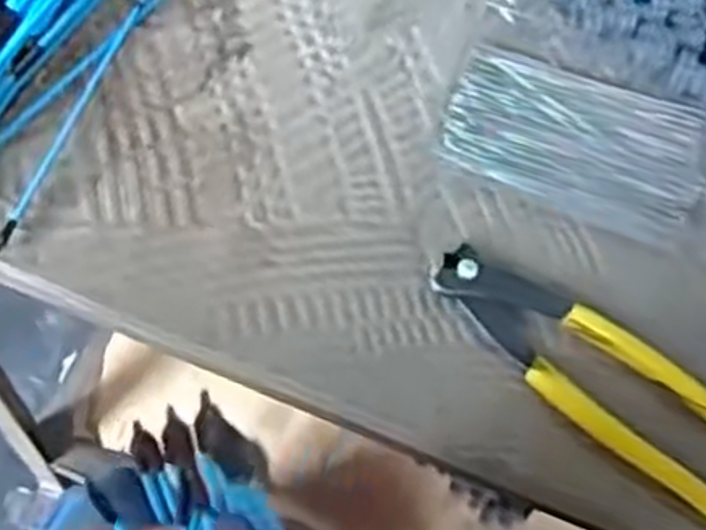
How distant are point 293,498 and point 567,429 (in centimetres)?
63.1

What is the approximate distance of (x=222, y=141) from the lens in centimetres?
50.1

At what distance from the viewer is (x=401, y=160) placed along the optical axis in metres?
0.512

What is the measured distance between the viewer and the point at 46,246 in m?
0.469

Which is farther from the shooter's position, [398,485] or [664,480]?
[398,485]

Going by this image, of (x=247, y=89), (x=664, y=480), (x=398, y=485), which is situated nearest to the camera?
(x=664, y=480)

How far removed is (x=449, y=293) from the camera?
47.4 cm

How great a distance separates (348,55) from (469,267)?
0.131 metres

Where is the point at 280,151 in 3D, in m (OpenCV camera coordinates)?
(-0.035, -0.054, 0.504)

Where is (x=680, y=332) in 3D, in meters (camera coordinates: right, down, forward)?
(0.149, 0.030, 0.492)

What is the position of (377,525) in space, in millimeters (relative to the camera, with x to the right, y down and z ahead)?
(23, 253, 1040)

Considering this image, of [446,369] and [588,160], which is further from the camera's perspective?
[588,160]

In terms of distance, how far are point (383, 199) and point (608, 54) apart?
0.144m

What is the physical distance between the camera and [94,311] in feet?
1.531

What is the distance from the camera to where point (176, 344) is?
1.537 feet

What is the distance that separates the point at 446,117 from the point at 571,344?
12.5 cm

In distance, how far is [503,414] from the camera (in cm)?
46.1

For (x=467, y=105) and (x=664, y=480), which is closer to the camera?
(x=664, y=480)

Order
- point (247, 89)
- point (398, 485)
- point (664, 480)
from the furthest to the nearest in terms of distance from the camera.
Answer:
point (398, 485) → point (247, 89) → point (664, 480)

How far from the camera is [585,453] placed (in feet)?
1.517

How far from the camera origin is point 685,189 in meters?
0.512

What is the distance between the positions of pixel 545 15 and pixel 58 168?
0.259 meters

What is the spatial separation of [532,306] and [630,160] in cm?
9.8
